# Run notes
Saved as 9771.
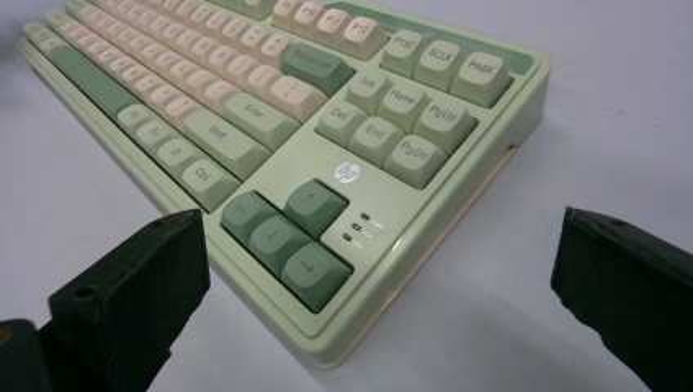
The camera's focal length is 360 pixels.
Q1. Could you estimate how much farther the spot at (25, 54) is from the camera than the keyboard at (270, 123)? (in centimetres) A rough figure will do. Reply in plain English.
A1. Looks like 11 cm.

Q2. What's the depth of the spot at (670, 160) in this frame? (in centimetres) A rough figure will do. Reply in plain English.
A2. Somewhere near 14 cm.

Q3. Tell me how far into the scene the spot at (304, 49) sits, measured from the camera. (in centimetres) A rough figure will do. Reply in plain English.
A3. Depth: 18 cm.

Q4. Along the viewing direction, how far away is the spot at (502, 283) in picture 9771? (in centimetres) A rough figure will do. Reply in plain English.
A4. About 13 cm.

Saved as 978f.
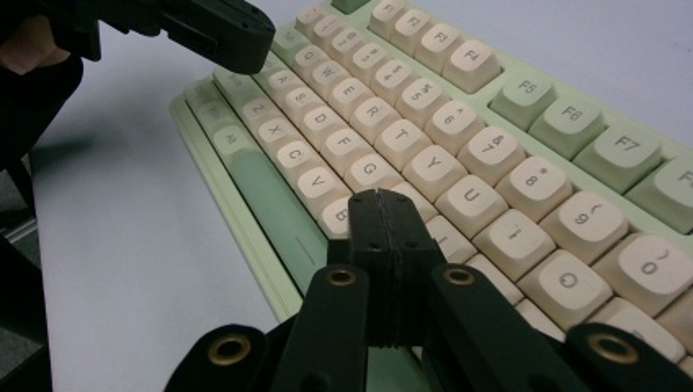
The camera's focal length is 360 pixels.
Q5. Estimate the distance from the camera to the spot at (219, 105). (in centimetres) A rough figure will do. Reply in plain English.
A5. Approximately 18 cm.

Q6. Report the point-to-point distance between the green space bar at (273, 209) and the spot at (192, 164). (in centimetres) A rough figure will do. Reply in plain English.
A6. About 9 cm, straight-line.

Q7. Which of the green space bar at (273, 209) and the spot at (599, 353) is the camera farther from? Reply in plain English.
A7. I think the green space bar at (273, 209).

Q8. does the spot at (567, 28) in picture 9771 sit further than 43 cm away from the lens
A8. No.

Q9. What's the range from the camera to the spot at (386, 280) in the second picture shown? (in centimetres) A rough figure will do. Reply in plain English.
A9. That's 8 cm.

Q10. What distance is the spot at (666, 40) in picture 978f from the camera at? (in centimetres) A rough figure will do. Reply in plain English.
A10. The depth is 18 cm.

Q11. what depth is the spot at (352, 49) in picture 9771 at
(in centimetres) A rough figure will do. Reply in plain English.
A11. Somewhere near 17 cm.

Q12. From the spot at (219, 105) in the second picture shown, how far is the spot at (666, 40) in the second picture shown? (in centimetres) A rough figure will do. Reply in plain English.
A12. Roughly 23 cm in a straight line.

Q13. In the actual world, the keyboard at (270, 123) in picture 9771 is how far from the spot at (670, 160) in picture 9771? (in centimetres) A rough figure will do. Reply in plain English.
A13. Just about 17 cm.

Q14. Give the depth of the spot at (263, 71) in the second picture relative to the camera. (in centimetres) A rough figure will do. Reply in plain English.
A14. Roughly 18 cm.

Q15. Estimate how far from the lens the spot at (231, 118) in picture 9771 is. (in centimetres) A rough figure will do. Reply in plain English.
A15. Looks like 17 cm.

